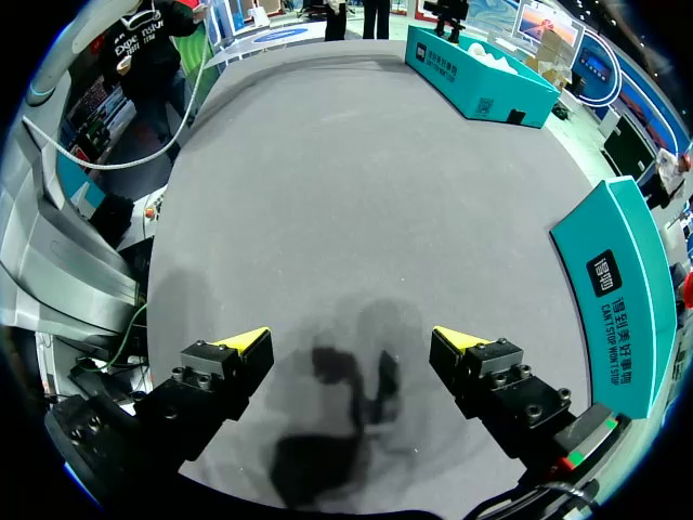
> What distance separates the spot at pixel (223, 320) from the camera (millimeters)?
~228 mm.
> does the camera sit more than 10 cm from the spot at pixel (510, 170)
Yes.
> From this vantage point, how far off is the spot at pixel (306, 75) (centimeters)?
~48.7 cm.
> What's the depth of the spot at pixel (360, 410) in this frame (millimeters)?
~189 mm.
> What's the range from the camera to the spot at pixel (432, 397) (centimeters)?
~19.1 cm.
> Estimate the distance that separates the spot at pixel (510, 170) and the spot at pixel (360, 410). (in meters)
~0.437 m.
